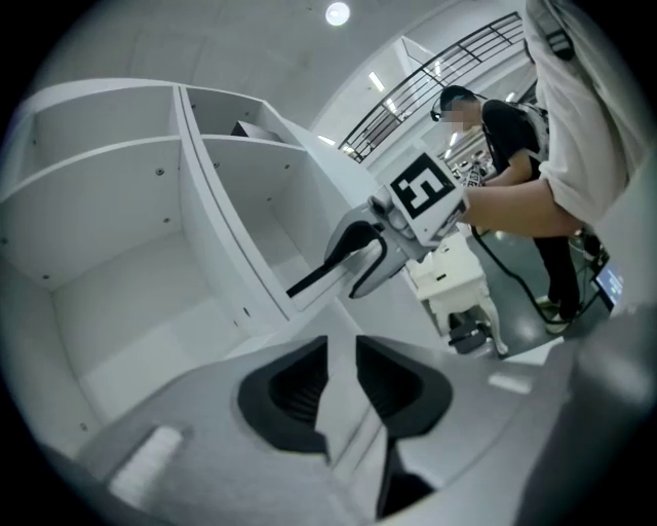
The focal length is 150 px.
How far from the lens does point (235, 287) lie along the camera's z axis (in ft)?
0.554

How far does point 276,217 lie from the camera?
0.509 meters

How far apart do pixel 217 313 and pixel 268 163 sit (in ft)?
1.205

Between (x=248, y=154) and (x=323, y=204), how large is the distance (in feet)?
0.708

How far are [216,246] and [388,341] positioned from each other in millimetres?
199

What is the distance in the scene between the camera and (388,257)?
186 millimetres

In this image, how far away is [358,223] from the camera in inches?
8.39

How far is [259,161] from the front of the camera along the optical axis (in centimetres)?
29.5

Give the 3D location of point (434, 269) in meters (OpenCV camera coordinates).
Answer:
(0.777, 0.050, 1.074)

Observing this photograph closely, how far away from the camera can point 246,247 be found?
15.6cm

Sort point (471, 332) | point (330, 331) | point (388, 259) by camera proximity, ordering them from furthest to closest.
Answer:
point (471, 332)
point (330, 331)
point (388, 259)

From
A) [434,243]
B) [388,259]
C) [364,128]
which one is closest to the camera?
[434,243]

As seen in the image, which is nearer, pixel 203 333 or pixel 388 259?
pixel 388 259

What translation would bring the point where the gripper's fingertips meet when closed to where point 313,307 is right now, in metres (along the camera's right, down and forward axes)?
(-0.032, -0.001, 0.068)

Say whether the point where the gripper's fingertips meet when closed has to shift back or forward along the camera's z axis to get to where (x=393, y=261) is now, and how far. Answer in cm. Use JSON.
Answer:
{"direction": "forward", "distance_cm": 7.3}

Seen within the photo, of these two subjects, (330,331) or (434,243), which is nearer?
(434,243)

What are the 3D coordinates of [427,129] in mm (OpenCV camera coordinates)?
(1832, -2609, 2194)

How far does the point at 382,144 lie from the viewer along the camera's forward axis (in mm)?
2680

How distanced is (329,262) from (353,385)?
0.429m

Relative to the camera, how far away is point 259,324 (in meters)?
0.180

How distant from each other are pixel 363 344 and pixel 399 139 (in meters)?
3.778

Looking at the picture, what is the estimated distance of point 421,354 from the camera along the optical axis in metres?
0.071

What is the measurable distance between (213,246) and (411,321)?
0.489m

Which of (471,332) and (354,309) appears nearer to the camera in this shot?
(354,309)

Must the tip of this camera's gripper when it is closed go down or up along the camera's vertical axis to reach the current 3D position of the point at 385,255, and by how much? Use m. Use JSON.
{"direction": "up", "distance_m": 0.063}

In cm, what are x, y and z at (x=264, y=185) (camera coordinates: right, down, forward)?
(-19.1, -21.4, 38.1)

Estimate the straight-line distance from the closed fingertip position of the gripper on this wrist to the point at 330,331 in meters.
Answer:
0.385
